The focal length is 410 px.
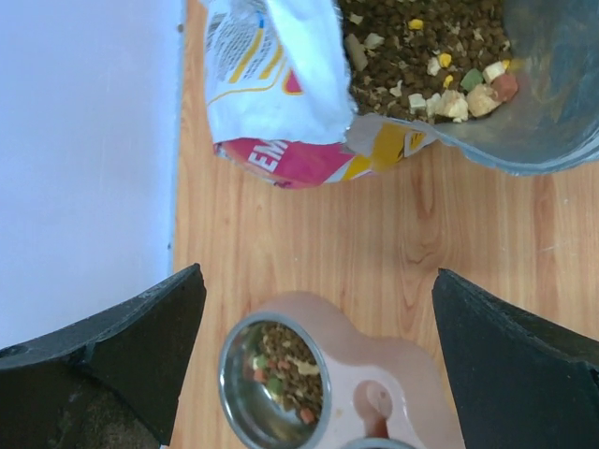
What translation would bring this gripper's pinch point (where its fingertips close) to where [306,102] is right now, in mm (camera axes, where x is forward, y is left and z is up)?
(35, 4, 74)

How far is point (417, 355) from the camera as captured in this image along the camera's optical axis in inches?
13.22

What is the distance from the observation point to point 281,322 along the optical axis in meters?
0.37

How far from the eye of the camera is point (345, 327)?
1.233 ft

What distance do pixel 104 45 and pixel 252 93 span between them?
15.61 inches

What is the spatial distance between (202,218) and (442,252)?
0.31 metres

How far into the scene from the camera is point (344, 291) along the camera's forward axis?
395mm

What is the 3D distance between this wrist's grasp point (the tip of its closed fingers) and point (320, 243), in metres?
0.27

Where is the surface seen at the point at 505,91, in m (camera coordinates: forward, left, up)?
(0.247, -0.130, 0.084)

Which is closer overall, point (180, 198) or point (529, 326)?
point (529, 326)

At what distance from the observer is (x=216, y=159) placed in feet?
1.70

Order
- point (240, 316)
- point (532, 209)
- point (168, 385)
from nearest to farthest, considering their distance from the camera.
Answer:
point (168, 385), point (532, 209), point (240, 316)

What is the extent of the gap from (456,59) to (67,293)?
46.1 cm

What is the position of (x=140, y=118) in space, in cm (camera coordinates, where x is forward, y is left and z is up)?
(55.5, 21.2, 14.2)

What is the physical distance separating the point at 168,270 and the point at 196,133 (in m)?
0.19

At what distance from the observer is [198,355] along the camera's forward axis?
1.661 feet

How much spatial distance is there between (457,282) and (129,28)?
57.6cm

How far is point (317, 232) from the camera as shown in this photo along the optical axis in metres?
0.42

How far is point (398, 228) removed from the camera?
36.8 cm

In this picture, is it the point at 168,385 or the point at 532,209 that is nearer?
the point at 168,385

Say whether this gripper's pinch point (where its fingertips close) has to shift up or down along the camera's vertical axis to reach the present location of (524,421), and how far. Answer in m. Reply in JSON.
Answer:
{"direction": "down", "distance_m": 0.022}

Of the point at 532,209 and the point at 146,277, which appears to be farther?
the point at 146,277

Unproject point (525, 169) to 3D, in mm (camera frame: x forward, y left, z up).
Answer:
(164, -95, 23)

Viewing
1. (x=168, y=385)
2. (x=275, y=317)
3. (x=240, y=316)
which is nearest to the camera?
(x=168, y=385)

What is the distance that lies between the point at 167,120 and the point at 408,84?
1.303 feet

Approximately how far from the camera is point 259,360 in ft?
1.37

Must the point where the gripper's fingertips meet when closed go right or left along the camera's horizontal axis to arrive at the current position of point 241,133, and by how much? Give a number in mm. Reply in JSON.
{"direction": "left", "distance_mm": 39}
